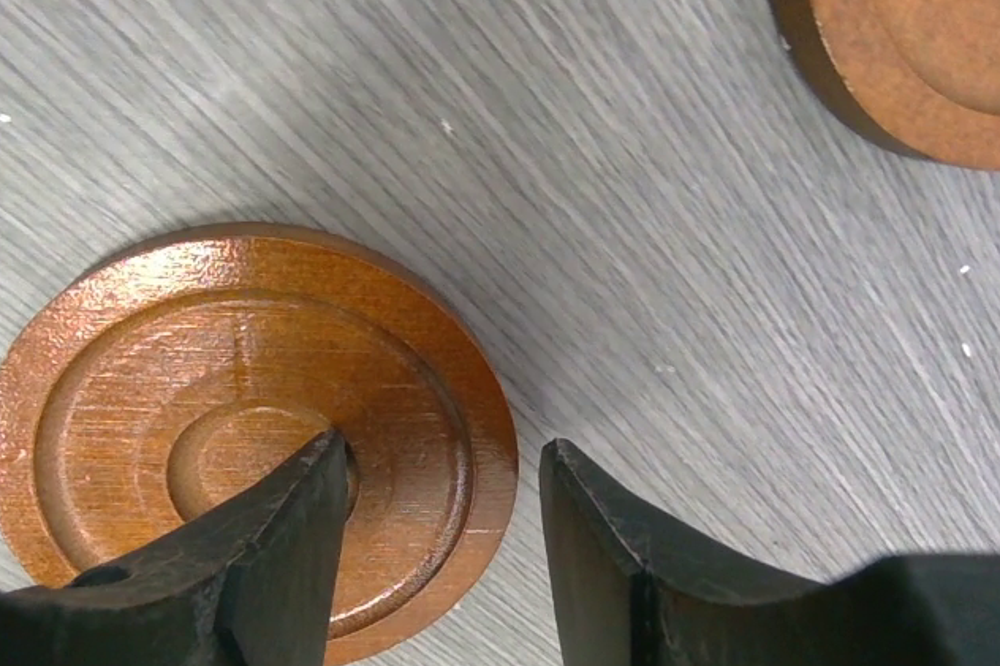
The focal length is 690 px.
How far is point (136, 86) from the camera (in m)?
0.119
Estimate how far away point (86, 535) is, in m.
0.147
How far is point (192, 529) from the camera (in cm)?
9.3
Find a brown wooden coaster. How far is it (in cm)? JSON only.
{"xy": [247, 337], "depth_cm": 13.2}
